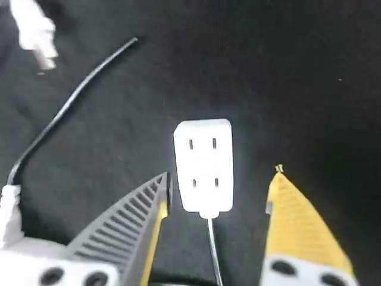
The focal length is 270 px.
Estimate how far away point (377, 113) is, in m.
0.15
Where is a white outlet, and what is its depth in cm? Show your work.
Pixel: (202, 149)
Edges: (177, 170), (233, 167)
Span in the image = √((233 - 177)² + (170 - 167)²) = 56 px
Actual span ≈ 2.9 cm
Depth = focal length × actual span / span in the image = 270 × 2.9 / 56 = 14.0 cm
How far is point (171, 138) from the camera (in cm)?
16.7
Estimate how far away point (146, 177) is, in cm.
17.4
